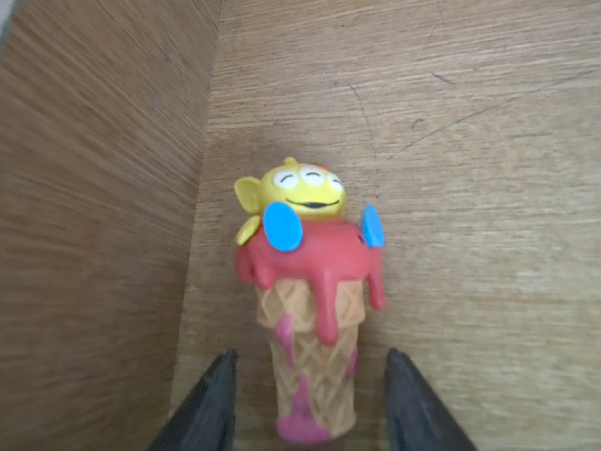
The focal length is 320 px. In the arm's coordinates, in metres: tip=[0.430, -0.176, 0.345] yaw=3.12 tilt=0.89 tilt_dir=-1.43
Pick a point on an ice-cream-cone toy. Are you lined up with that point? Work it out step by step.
Ice-cream-cone toy: pixel (311, 301)
Going straight down, the gripper lands at: (309, 370)
Offset right in the image ~ 0.006 m
Offset up in the image ~ 0.015 m
Image right, in the arm's axes = (cos(yaw), sin(yaw)) = (cos(3.12), sin(3.12)) = (-1.000, 0.022)
Image up, in the arm's axes = (-sin(yaw), cos(yaw)) = (-0.022, -1.000)
Move = offset right * image right + offset up * image up = 0.006 * (-1.000, 0.022) + 0.015 * (-0.022, -1.000) = (-0.006, -0.015) m
Goal = tip + move = (0.430, -0.176) + (-0.006, -0.015) = (0.424, -0.191) m
Distance to move = sqrt((-0.006)**2 + (-0.015)**2) = 0.016 m
Lined up (within 0.02 m)? 0.016 < 0.02, so yes
